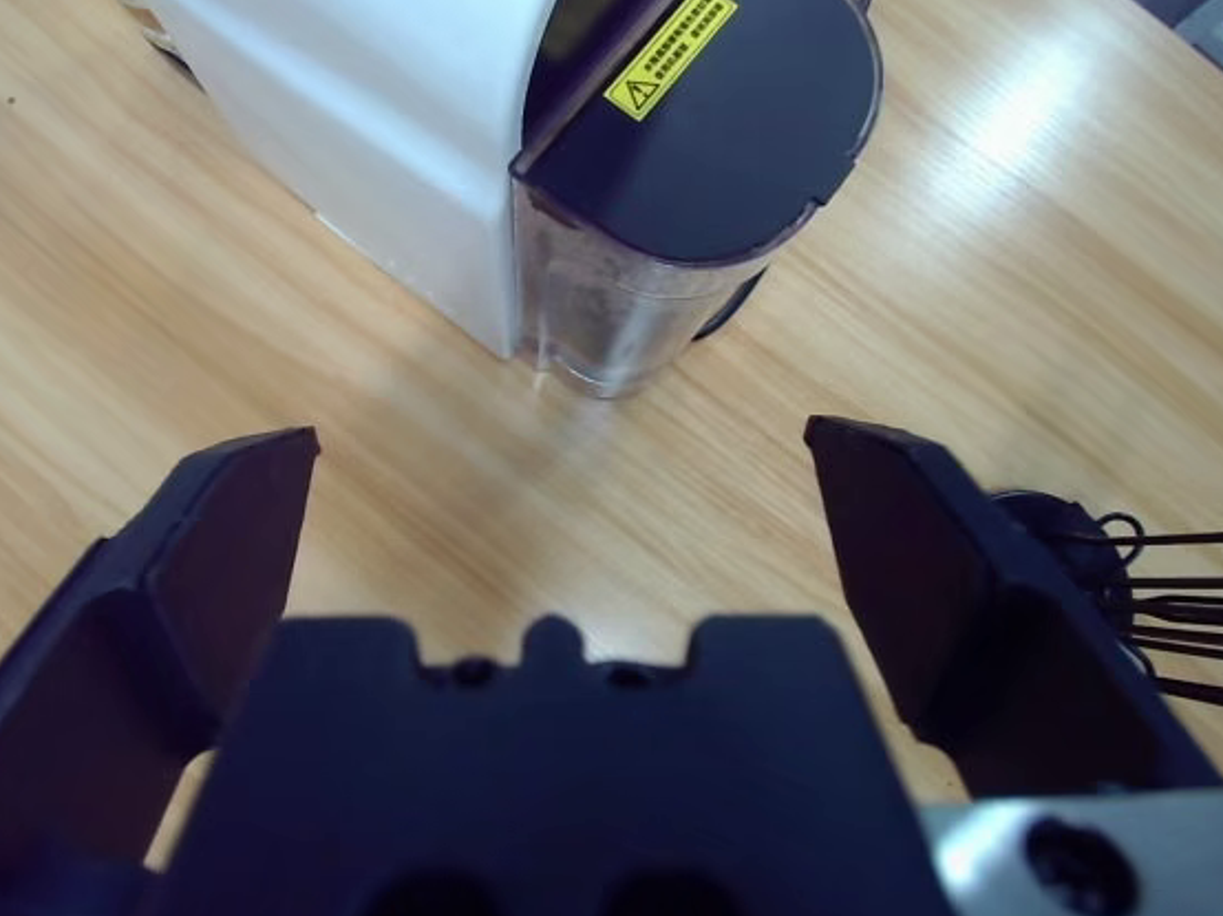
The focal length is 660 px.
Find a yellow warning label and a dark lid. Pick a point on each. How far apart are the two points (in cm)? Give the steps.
Yellow warning label: at (705, 12), depth ≈ 17.7 cm
Dark lid: at (700, 162), depth ≈ 17.2 cm
Offset across the image ≈ 4.4 cm
Depth offset = 17.7 - 17.2 = 0.5 cm
Distance = sqrt(offset across the image^2 + depth offset^2) = sqrt(4.4^2 + 0.5^2) = 4.4 cm
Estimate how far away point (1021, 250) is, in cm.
35.6
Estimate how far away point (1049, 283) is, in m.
0.35
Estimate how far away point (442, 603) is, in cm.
31.9
